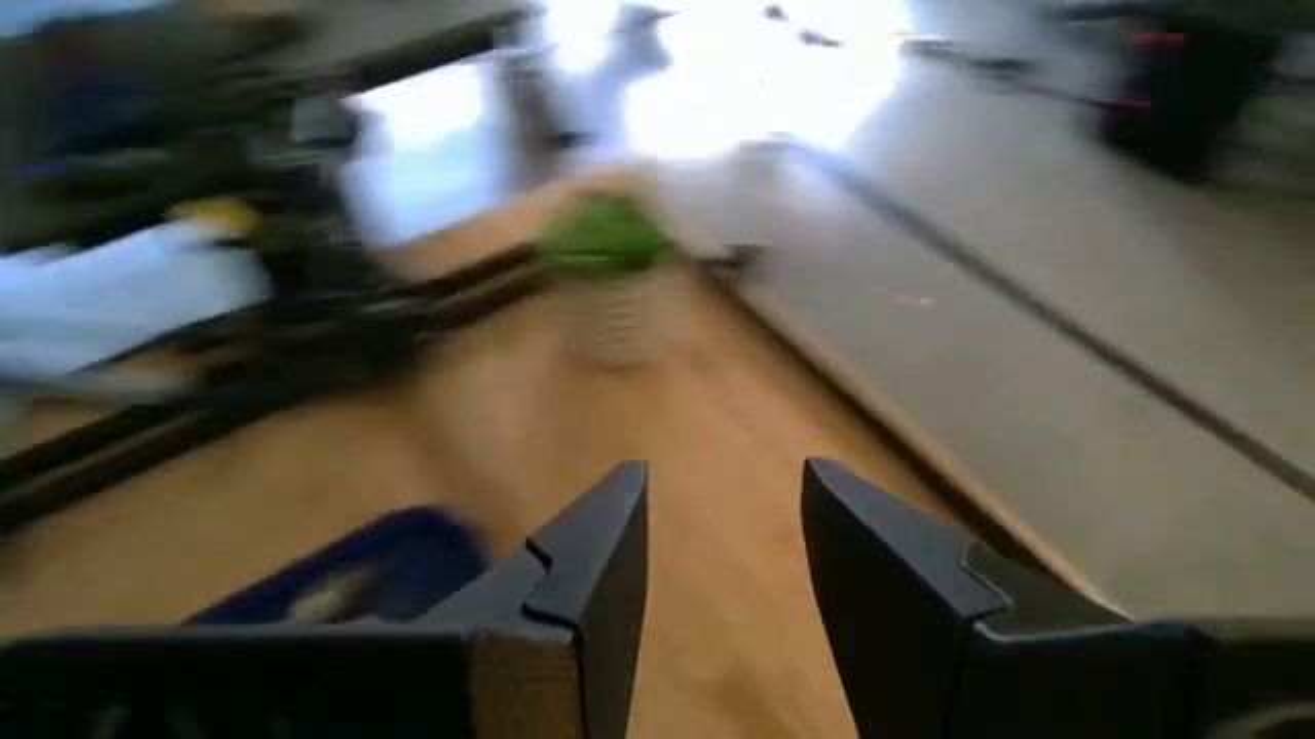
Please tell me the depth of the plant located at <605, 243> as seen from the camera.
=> approximately 0.653 m
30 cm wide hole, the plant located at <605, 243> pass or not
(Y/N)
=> Y
